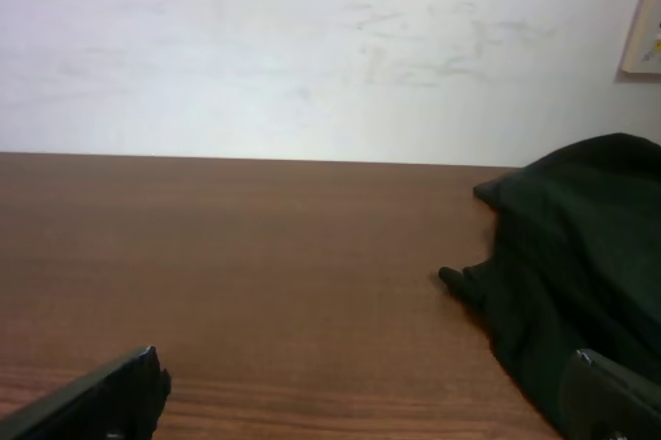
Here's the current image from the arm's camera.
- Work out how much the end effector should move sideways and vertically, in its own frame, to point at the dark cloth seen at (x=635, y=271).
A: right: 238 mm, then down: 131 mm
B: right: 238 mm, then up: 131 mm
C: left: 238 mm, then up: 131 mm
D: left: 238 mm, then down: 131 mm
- A
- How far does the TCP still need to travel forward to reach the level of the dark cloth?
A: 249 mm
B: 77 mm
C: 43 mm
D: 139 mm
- A
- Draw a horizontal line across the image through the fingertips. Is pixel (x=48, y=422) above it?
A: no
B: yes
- A
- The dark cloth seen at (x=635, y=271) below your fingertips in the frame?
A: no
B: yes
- A
